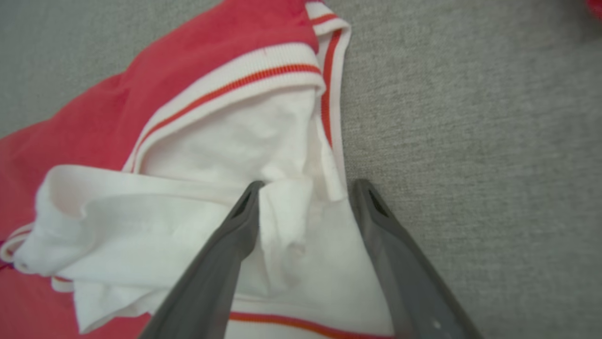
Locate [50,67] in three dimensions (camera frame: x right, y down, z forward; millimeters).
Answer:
(-183, -75, 160)

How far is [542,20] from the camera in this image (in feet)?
0.253

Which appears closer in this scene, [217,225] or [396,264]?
[396,264]

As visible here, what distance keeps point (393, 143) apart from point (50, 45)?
0.253 m

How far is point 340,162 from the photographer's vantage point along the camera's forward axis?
0.306ft

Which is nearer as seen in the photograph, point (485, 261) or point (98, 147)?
point (485, 261)

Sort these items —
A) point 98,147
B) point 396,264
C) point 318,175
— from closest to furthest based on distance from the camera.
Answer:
point 396,264
point 318,175
point 98,147

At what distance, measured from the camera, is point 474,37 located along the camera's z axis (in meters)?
0.084

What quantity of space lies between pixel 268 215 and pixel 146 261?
0.177 feet

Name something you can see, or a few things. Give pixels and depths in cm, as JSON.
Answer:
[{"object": "white sleeve", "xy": [211, 155], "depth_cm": 9.2}]

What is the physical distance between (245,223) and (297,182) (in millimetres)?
22

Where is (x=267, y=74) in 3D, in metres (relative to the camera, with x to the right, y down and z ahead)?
(-0.011, -0.032, 0.078)

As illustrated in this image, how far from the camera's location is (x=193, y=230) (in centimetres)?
9.1

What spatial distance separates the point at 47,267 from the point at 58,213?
1.28 inches

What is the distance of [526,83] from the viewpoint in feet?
0.255

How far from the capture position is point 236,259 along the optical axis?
0.245ft

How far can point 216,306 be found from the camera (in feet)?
0.205

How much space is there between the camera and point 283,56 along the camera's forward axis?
0.079 metres
